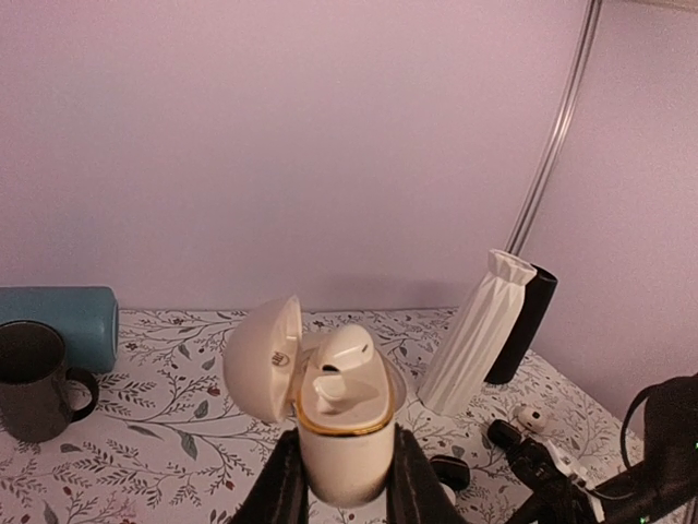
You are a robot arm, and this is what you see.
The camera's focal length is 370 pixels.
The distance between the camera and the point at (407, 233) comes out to seven hundred two millimetres.
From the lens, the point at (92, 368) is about three hundred twenty-five millimetres away.
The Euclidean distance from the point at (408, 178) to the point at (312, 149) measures one hundred ninety-eight millimetres.
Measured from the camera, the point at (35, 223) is three hundred sixty-six millimetres away.
